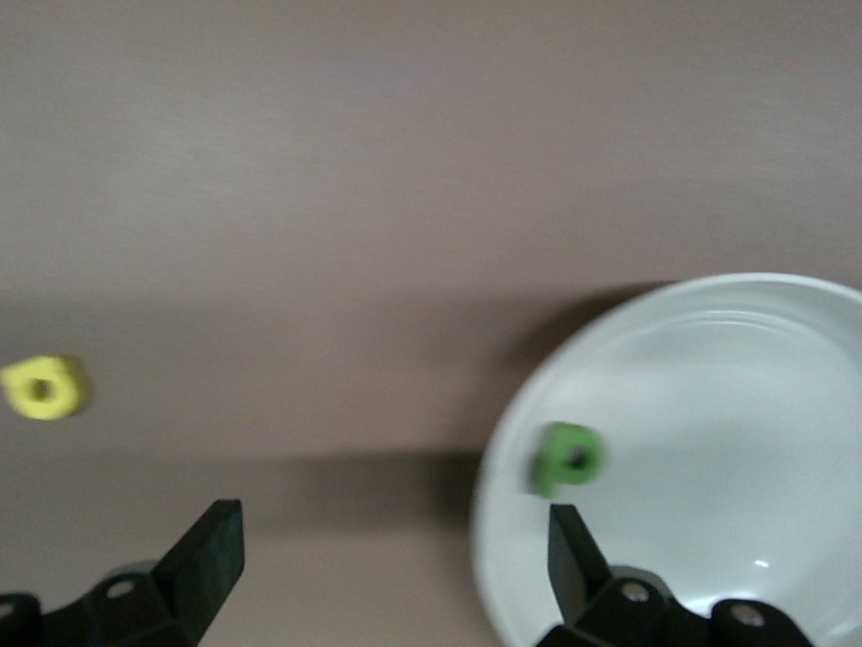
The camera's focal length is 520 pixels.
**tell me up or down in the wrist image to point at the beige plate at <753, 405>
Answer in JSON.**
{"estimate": "up"}

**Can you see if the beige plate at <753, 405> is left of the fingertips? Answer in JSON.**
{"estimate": false}

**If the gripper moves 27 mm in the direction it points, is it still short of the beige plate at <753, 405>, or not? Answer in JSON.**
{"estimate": true}

